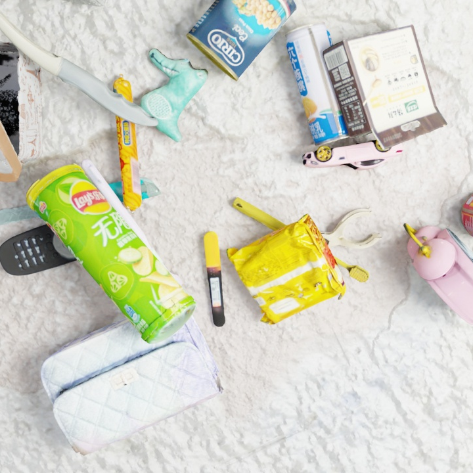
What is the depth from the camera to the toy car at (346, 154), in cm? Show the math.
Edges: (302, 161), (402, 152)
Physical span parallel to the image plane ≈ 12.1 cm
Apparent span = sqrt((402 - 302)^2 + (161 - 152)^2) = 100 px
Focal length ≈ 600 px
Depth = focal length * physical span / apparent span = 600 * 12.1 / 100 = 72.6 cm
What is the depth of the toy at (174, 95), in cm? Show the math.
Edges: (186, 58), (156, 128)
Physical span parallel to the image plane ≈ 8.9 cm
Apparent span = sqrt((186 - 156)^2 + (128 - 58)^2) = 76 px
Depth = focal length * physical span / apparent span = 600 * 8.9 / 76 = 70.3 cm
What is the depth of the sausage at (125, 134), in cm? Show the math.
Edges: (121, 74), (134, 210)
Physical span parallel to the image plane ≈ 16.2 cm
Apparent span = sqrt((134 - 121)^2 + (210 - 74)^2) = 137 px
Depth = focal length * physical span / apparent span = 600 * 16.2 / 137 = 70.9 cm
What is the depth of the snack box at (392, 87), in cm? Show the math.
Edges: (365, 35), (401, 142)
Physical span parallel to the image plane ≈ 13.0 cm
Apparent span = sqrt((401 - 365)^2 + (142 - 35)^2) = 113 px
Depth = focal length * physical span / apparent span = 600 * 13.0 / 113 = 69.0 cm
